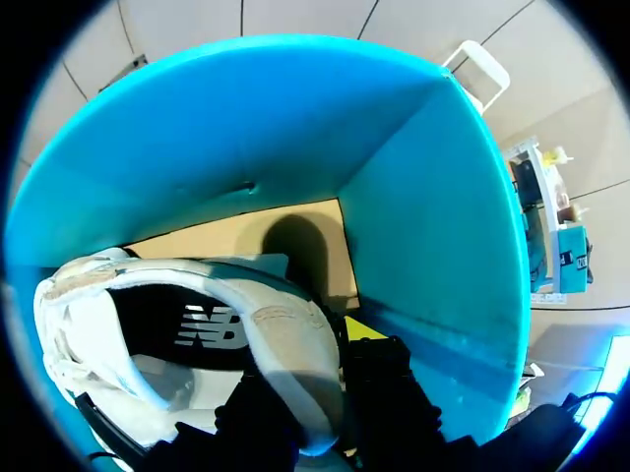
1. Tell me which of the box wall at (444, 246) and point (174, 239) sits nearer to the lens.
It's the box wall at (444, 246).
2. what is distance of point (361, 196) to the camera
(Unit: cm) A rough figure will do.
Estimated at 13 cm.
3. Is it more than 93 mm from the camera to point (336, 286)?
yes
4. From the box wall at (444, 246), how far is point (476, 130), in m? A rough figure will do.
Straight line: 0.04 m.
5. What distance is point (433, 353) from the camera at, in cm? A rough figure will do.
About 8 cm.
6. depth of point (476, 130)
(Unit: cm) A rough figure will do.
Looks like 4 cm.
